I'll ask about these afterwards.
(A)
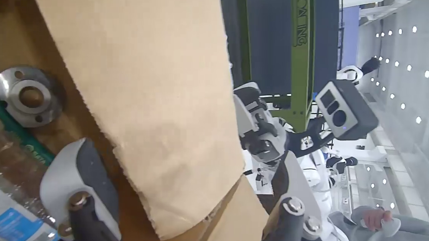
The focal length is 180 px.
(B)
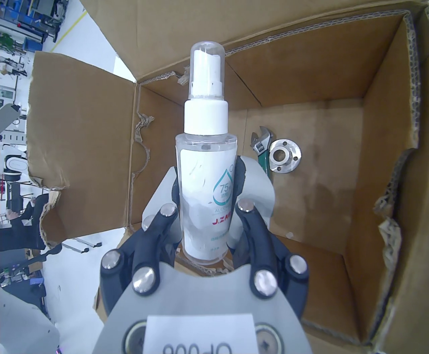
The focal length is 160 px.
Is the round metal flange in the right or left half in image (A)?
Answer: Left
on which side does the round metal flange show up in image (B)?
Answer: Right
